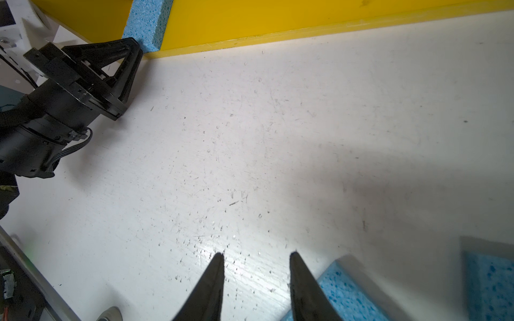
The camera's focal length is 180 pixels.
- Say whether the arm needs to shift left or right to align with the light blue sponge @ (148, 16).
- left
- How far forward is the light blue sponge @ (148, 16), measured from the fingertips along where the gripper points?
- 26.9 cm
